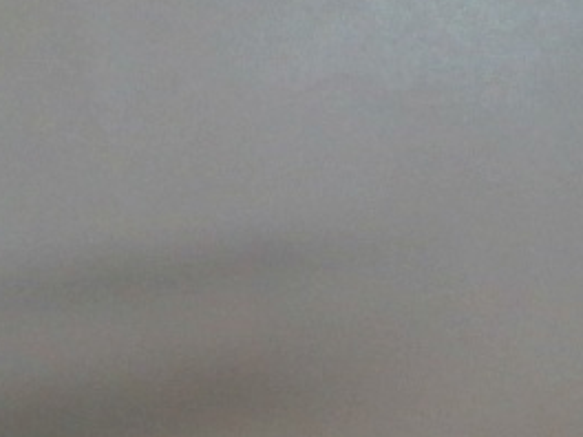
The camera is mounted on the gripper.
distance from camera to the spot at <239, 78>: 60.7 centimeters
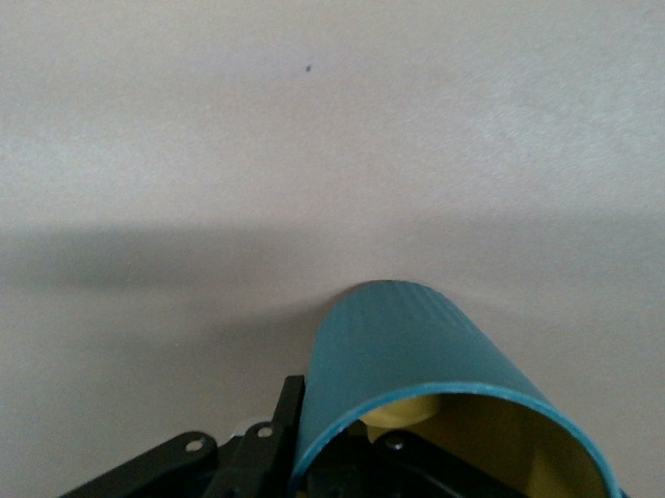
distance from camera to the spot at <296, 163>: 18.0 centimeters
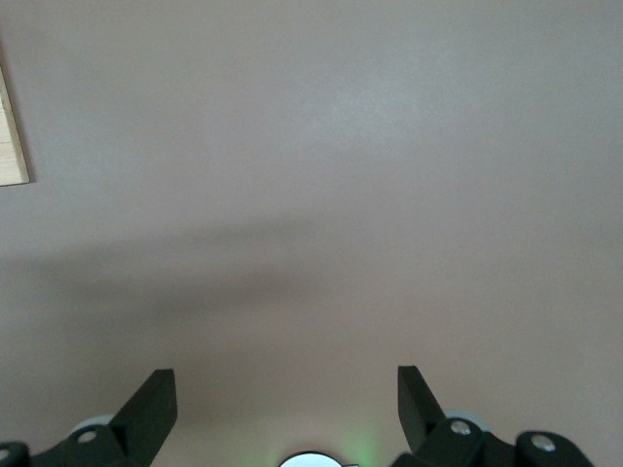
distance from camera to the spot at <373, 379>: 66.9 centimeters
